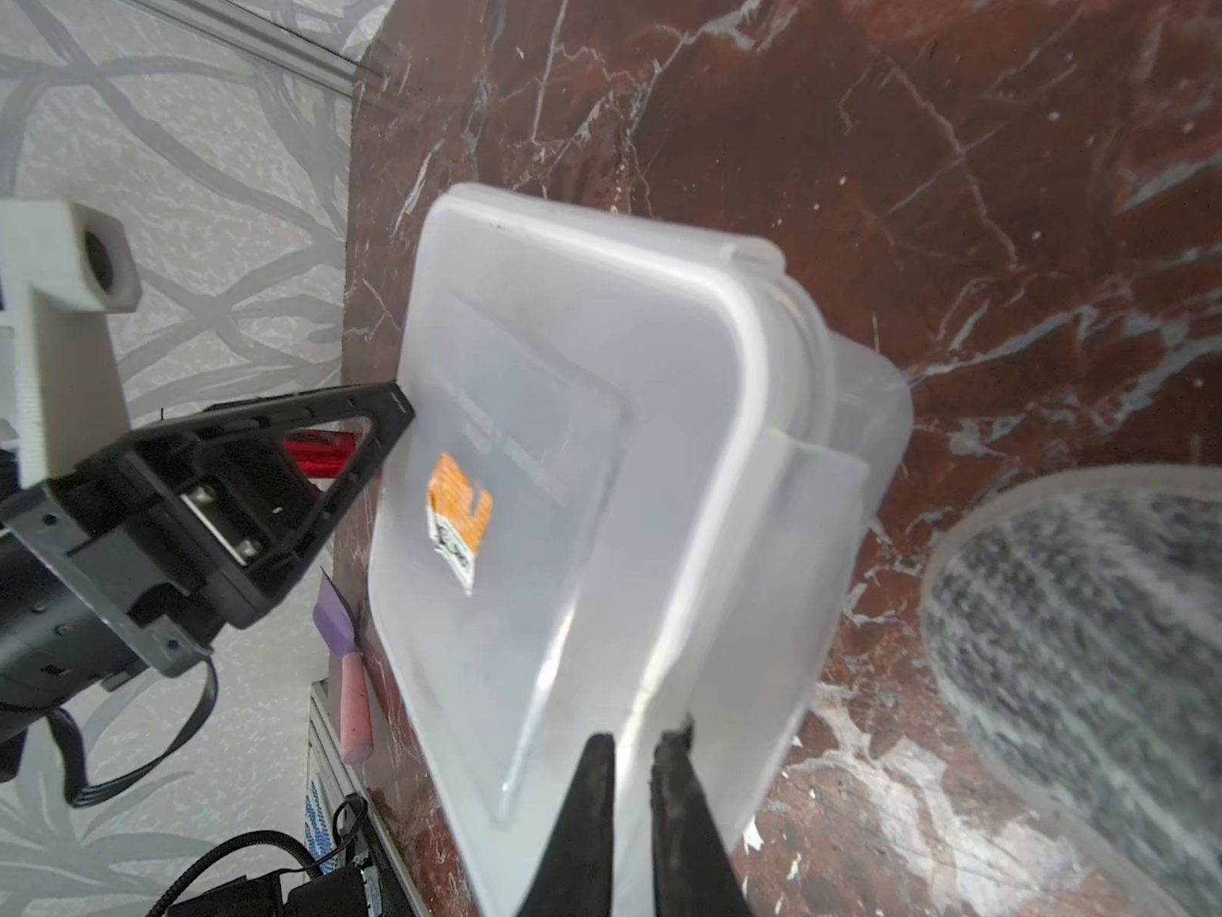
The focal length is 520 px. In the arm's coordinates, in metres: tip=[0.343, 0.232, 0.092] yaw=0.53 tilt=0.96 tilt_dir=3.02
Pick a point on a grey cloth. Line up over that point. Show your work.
Grey cloth: at (1151, 613)
Where the gripper would land: (851, 659)
Error right in the image: about 0.064 m
Error up in the image: about 0.026 m
Image right, in the arm's axes = (cos(yaw), sin(yaw)) = (cos(0.53), sin(0.53)) = (0.863, 0.506)
Image up, in the arm's axes = (-sin(yaw), cos(yaw)) = (-0.506, 0.863)
Move = error right * image right + error up * image up = 0.064 * (0.863, 0.506) + 0.026 * (-0.506, 0.863) = (0.042, 0.055) m
Goal = tip + move = (0.343, 0.232) + (0.042, 0.055) = (0.385, 0.287) m
Length of the move = sqrt(0.042^2 + 0.055^2) = 0.069 m
Already lined up (within 0.02 m)? 0.069 >= 0.02, so no
